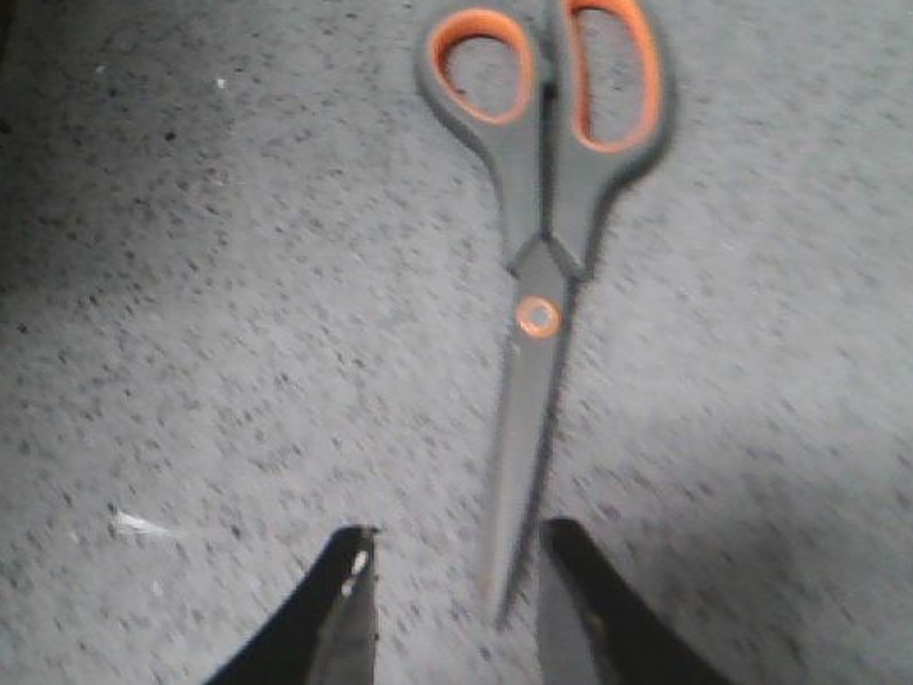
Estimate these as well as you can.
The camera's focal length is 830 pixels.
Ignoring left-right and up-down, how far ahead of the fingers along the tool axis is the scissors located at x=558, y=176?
0.146 meters
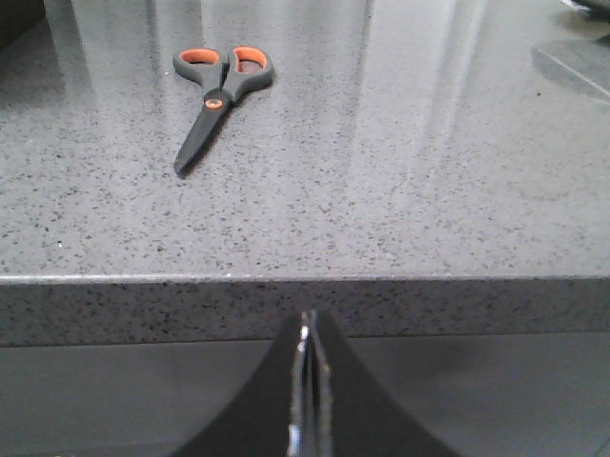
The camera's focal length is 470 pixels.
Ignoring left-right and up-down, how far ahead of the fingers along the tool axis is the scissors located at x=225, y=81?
0.268 meters
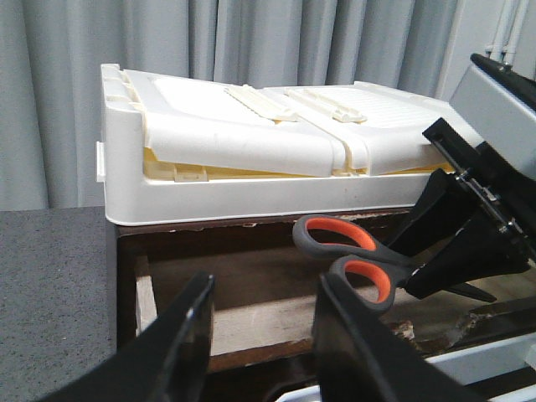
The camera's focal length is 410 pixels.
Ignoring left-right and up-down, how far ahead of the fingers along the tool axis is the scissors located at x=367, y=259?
0.136 meters
